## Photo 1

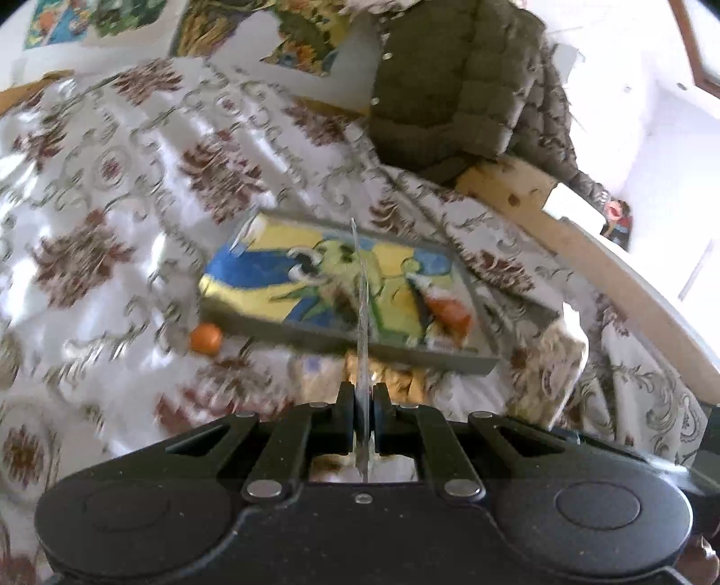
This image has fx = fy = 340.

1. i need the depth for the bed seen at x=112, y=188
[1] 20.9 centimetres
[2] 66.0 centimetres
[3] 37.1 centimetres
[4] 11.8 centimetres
[3]
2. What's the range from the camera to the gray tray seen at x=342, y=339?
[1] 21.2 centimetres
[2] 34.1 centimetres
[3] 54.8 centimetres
[2]
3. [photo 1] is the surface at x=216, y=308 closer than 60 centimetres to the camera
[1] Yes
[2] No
[1]
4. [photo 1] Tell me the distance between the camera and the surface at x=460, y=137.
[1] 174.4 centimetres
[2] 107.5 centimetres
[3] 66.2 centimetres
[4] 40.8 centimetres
[3]
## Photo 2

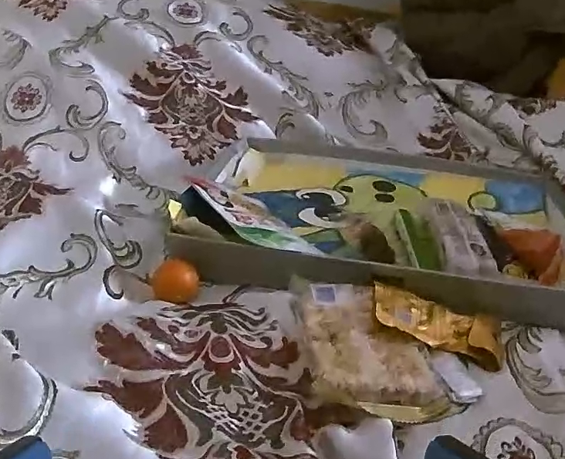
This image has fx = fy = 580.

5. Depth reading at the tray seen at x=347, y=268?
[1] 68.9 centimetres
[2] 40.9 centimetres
[2]
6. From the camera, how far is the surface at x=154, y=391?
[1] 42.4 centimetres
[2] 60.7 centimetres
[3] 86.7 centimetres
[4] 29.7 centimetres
[4]
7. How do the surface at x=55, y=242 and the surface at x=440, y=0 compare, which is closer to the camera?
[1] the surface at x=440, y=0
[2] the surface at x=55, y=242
[2]
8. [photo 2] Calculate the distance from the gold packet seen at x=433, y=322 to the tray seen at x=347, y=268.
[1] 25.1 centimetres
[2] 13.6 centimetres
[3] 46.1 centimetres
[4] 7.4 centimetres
[4]
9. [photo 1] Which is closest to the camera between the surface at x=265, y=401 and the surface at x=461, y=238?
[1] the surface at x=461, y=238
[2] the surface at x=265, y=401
[2]
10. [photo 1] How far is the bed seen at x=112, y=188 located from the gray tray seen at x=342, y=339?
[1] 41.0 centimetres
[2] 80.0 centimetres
[1]
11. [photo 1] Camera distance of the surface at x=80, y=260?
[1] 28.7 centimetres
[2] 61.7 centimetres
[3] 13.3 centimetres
[1]
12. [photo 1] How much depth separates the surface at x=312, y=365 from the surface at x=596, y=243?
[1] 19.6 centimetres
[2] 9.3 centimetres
[1]
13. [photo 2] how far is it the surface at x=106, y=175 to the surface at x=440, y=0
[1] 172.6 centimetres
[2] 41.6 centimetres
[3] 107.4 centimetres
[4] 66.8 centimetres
[4]
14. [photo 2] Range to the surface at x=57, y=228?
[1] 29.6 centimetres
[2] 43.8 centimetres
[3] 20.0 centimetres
[2]
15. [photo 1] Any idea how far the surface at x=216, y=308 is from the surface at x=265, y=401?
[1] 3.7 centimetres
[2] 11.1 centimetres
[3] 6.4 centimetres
[2]
